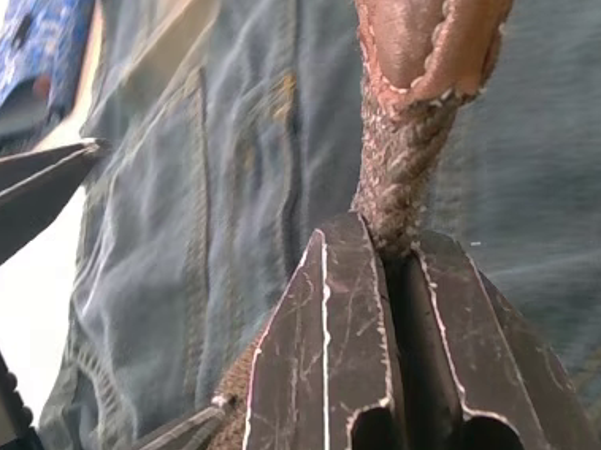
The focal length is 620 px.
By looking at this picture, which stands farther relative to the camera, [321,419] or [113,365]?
[113,365]

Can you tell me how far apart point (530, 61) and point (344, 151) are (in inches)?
2.84

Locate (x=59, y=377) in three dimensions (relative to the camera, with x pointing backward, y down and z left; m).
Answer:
(-0.377, 0.088, 0.139)

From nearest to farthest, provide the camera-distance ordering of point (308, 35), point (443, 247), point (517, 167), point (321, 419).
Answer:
point (321, 419)
point (443, 247)
point (517, 167)
point (308, 35)

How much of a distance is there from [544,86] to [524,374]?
0.103 m

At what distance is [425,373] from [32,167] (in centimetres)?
10.6

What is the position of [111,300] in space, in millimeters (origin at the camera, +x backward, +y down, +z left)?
(-334, 39, 98)

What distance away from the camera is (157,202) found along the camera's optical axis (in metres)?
0.327

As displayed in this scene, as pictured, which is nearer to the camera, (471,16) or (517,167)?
(471,16)

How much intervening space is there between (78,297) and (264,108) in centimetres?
19.6

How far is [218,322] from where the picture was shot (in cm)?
24.9

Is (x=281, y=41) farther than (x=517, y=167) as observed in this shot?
Yes

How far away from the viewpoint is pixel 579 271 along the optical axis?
5.09 inches

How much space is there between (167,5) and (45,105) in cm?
24.8

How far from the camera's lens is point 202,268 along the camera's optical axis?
271mm

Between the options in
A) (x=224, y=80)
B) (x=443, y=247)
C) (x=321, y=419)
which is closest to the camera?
(x=321, y=419)

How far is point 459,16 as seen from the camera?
0.061 m

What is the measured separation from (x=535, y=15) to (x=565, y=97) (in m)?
0.026

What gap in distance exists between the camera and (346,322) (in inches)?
2.69

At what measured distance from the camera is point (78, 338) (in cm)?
36.5

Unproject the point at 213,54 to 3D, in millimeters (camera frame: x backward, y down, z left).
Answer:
(-314, -87, 45)

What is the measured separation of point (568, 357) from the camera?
12.6 cm

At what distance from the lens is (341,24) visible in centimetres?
22.4
